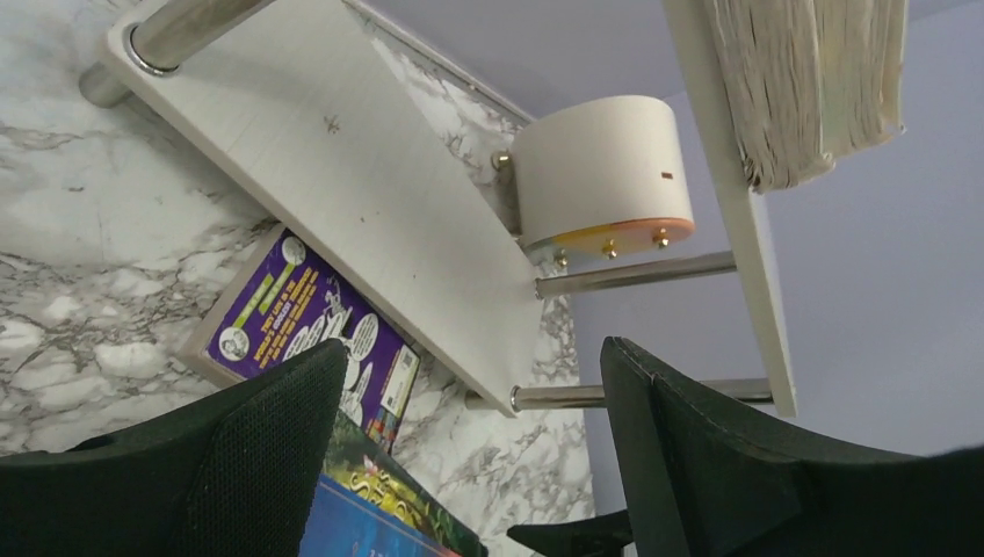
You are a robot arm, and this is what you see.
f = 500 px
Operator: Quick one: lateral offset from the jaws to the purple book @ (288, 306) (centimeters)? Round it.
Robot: Left 15 centimeters.
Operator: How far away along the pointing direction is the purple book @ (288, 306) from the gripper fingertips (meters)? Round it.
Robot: 0.16 meters.
